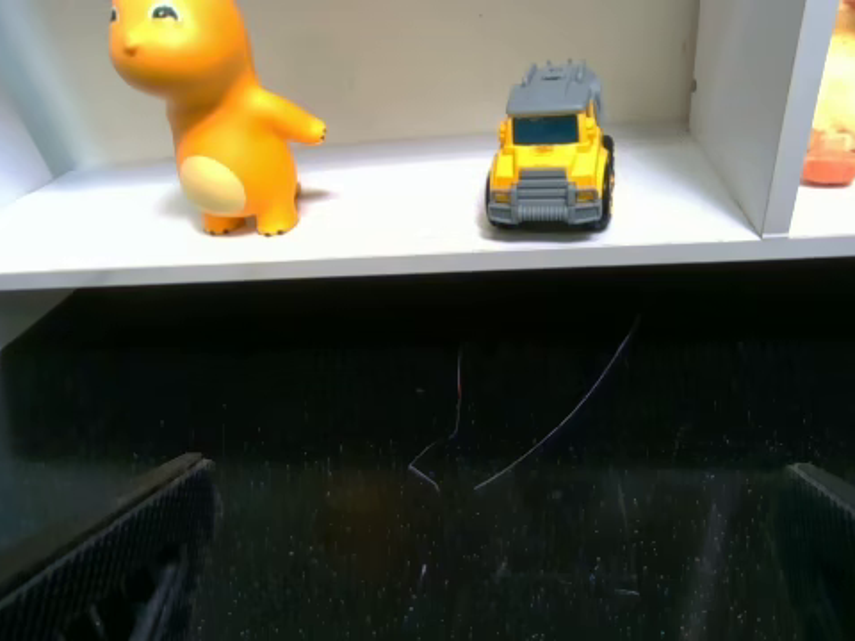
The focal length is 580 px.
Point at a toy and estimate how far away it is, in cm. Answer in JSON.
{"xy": [549, 187], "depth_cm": 28.8}
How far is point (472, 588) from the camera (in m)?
0.248
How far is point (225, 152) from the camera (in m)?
0.318
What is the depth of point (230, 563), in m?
0.269
